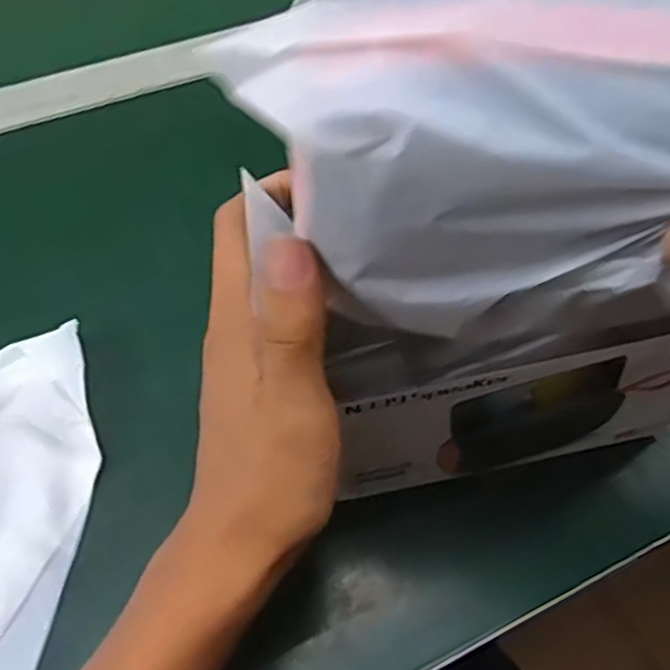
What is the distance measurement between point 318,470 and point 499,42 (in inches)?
5.44

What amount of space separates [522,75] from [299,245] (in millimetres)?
77

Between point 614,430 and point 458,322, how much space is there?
16.2 centimetres

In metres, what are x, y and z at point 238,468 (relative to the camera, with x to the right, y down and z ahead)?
(-0.033, 0.046, 0.248)

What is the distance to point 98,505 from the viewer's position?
345 mm

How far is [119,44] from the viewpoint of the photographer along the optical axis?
2.640ft

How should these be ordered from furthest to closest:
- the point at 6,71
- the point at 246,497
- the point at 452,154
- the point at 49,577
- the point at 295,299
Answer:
the point at 6,71 → the point at 49,577 → the point at 246,497 → the point at 295,299 → the point at 452,154

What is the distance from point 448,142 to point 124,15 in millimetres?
734

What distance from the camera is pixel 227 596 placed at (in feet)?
0.786

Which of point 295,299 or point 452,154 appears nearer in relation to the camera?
point 452,154

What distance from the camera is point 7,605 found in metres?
0.317

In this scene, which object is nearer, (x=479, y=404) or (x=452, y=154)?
(x=452, y=154)

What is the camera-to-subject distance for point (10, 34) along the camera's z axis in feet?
2.532

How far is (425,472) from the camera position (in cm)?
33.0

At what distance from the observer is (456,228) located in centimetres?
19.2

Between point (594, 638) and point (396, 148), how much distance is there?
1.188 metres

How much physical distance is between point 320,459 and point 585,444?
17.2 cm

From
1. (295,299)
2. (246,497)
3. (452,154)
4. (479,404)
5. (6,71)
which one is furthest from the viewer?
(6,71)

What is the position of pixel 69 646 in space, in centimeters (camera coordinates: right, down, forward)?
(-11.5, 13.5, 31.7)

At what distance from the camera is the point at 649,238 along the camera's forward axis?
0.643ft

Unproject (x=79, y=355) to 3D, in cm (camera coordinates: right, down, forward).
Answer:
(-12.7, 1.0, 36.6)

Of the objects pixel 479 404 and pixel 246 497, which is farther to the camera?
pixel 479 404

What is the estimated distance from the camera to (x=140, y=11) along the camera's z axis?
793mm
